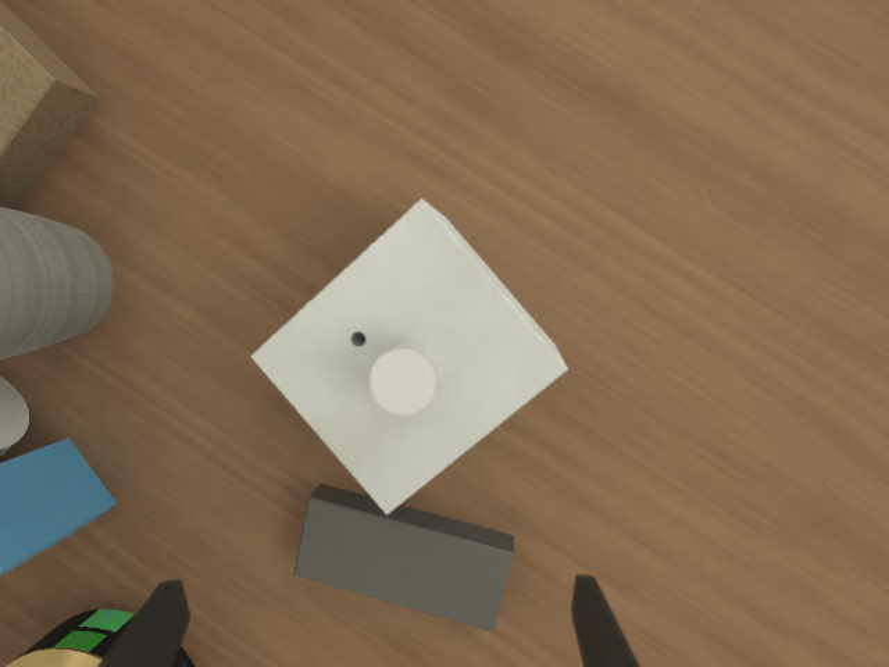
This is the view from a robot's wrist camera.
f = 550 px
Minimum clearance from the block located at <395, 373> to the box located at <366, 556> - 0.9 inches
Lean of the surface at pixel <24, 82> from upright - 90°
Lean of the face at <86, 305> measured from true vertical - 8°
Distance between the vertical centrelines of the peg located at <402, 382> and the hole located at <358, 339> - 0.8 inches
